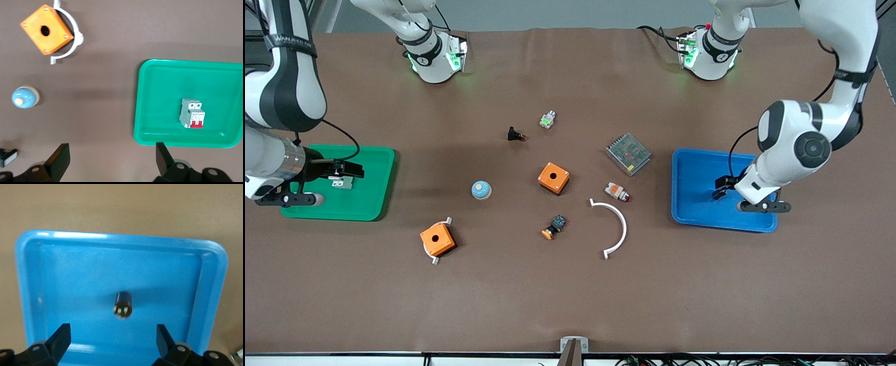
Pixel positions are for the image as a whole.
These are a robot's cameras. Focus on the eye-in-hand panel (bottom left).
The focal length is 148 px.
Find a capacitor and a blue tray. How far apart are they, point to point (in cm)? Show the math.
Capacitor: at (123, 305), depth ≈ 22.6 cm
Blue tray: at (113, 240), depth ≈ 22.3 cm
Difference in the image plane ≈ 10.0 cm
Depth difference = 22.6 - 22.3 = 0.3 cm
Distance = √(difference in the image plane² + depth difference²) = √(10.0² + 0.3²) = 10.0 cm
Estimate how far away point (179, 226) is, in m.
0.244
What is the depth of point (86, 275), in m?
0.269
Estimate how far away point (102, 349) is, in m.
0.308
